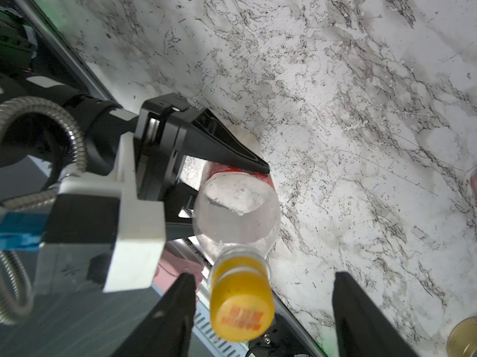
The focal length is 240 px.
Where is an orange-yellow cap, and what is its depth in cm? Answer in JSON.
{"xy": [242, 302], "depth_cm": 9.9}
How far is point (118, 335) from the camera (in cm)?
36.0
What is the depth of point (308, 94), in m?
0.331
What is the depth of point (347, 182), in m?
0.356
